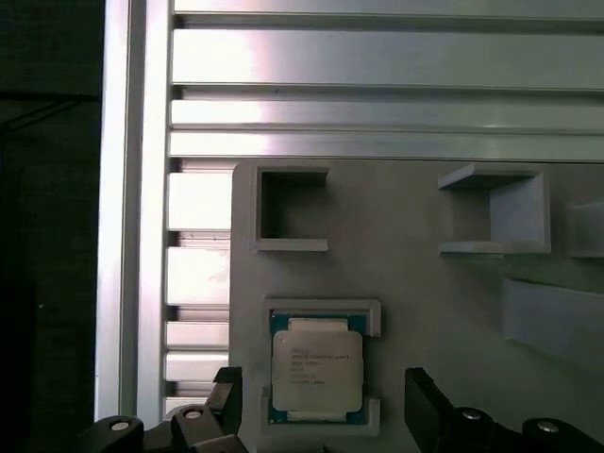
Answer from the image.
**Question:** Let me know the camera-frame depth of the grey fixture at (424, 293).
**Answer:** About 194 mm.

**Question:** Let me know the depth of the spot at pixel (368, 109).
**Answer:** About 204 mm.

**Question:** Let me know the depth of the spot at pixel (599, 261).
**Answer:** About 196 mm.

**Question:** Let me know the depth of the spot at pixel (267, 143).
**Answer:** About 204 mm.

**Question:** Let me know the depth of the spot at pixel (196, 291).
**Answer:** About 201 mm.

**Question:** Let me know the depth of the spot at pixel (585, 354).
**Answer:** About 141 mm.

